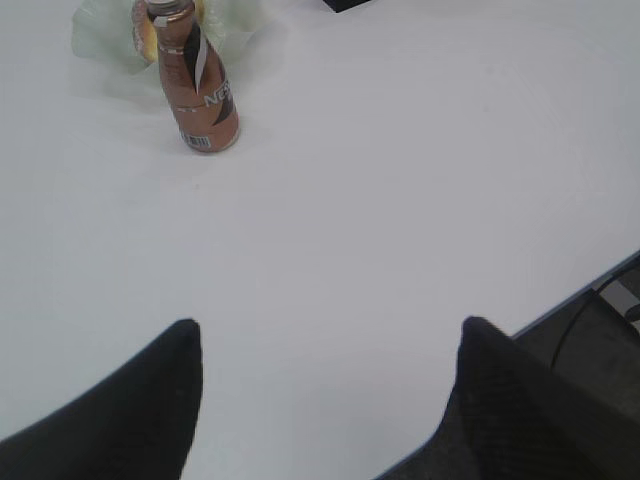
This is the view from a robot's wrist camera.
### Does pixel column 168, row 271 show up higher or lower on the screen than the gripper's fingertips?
higher

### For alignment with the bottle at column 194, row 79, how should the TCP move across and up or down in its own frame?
left 109mm and up 37mm

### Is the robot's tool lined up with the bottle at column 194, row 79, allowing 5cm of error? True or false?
false

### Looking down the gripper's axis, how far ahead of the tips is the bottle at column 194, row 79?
approx. 326mm

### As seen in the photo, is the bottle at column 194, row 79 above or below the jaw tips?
above

